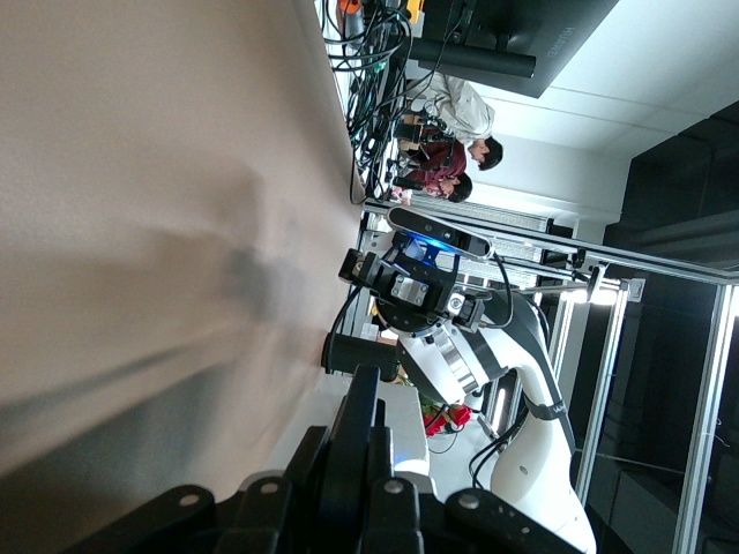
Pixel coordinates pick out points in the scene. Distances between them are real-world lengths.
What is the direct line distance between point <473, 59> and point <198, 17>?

75.8 cm

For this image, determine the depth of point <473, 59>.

90.2 cm

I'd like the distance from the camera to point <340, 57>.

63.1 cm

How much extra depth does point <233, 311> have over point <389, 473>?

32.3 cm

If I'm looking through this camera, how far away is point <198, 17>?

27.5 cm

